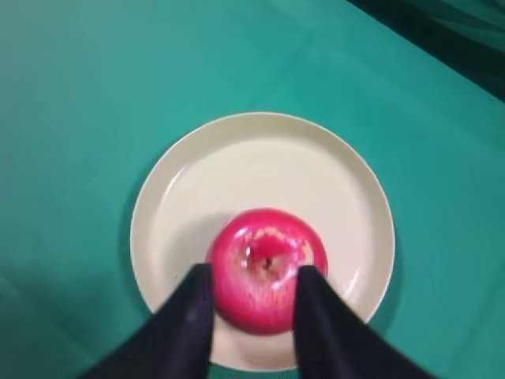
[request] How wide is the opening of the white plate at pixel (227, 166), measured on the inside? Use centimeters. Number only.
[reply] 17.4
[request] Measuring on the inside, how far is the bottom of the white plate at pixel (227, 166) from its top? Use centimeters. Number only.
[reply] 1.5
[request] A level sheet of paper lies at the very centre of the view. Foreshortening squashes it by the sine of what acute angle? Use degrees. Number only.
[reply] 75
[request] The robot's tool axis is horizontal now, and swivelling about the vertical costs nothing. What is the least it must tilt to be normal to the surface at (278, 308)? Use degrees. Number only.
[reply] 75
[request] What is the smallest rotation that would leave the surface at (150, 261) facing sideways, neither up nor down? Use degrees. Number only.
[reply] 51
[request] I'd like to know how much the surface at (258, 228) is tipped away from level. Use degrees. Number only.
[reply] 11
